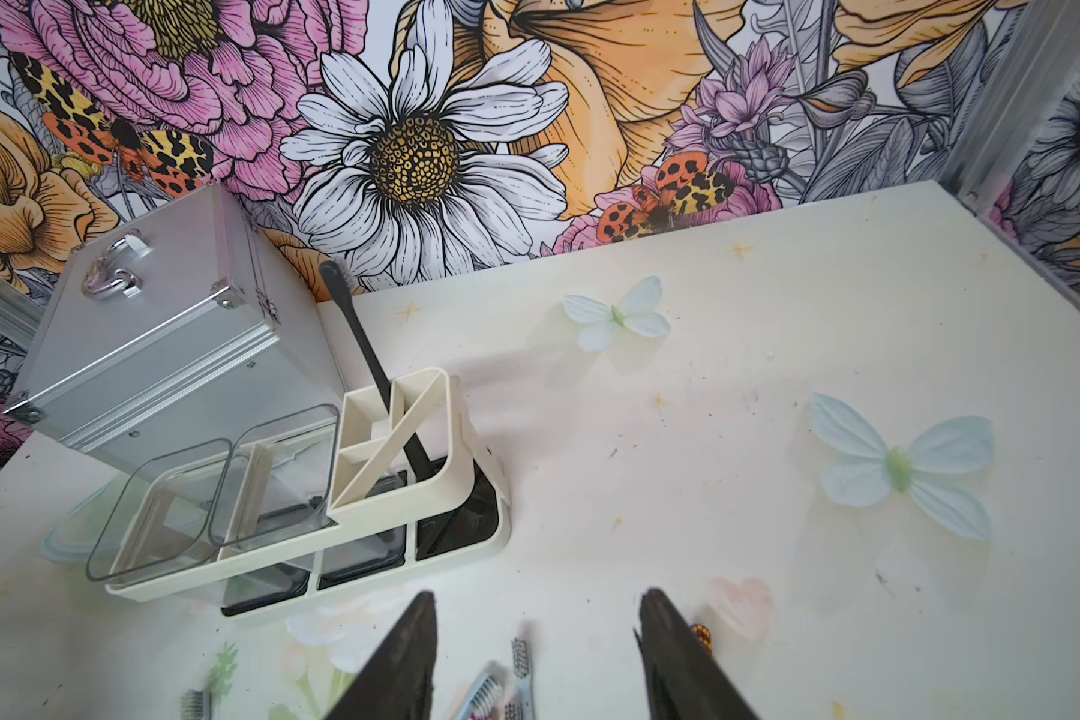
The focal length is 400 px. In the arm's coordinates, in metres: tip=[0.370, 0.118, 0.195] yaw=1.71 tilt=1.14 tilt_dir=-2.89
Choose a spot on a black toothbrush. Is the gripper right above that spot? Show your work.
Black toothbrush: at (410, 451)
Spot straight below the gripper: (615, 674)
Offset right in the picture ≈ -0.109 m
Offset up in the picture ≈ 0.102 m
Picture right, in the arm's axes = (cos(yaw), sin(yaw)) = (cos(1.71), sin(1.71)) = (-0.139, 0.990)
Picture up, in the arm's axes = (-sin(yaw), cos(yaw)) = (-0.990, -0.139)
Move = offset right × picture right + offset up × picture up = -0.109 × (-0.139, 0.990) + 0.102 × (-0.990, -0.139) = (-0.086, -0.122) m
Goal = tip + move = (0.370, 0.118) + (-0.086, -0.122) = (0.284, -0.004) m
Distance to move = √((-0.086)² + (-0.122)²) = 0.149 m
Lined up (within 0.02 m)? 0.149 ≥ 0.02, so no
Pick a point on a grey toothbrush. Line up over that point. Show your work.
Grey toothbrush: at (521, 658)
Spot straight below the gripper: (615, 674)
Offset right in the picture ≈ -0.058 m
Offset up in the picture ≈ 0.007 m
Picture right, in the arm's axes = (cos(yaw), sin(yaw)) = (cos(1.71), sin(1.71)) = (-0.139, 0.990)
Picture up, in the arm's axes = (-sin(yaw), cos(yaw)) = (-0.990, -0.139)
Move = offset right × picture right + offset up × picture up = -0.058 × (-0.139, 0.990) + 0.007 × (-0.990, -0.139) = (0.001, -0.058) m
Goal = tip + move = (0.370, 0.118) + (0.001, -0.058) = (0.371, 0.060) m
Distance to move = √(0.001² + (-0.058)²) = 0.058 m
Lined up to begin with (within 0.02 m)? 0.058 ≥ 0.02, so no
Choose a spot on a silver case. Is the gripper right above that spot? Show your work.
Silver case: at (153, 371)
Spot straight below the gripper: (615, 674)
Offset right in the picture ≈ -0.304 m
Offset up in the picture ≈ 0.162 m
Picture right, in the arm's axes = (cos(yaw), sin(yaw)) = (cos(1.71), sin(1.71)) = (-0.139, 0.990)
Picture up, in the arm's axes = (-sin(yaw), cos(yaw)) = (-0.990, -0.139)
Move = offset right × picture right + offset up × picture up = -0.304 × (-0.139, 0.990) + 0.162 × (-0.990, -0.139) = (-0.118, -0.323) m
Goal = tip + move = (0.370, 0.118) + (-0.118, -0.323) = (0.252, -0.205) m
Distance to move = √((-0.118)² + (-0.323)²) = 0.344 m
Lined up (within 0.02 m)? 0.344 ≥ 0.02, so no
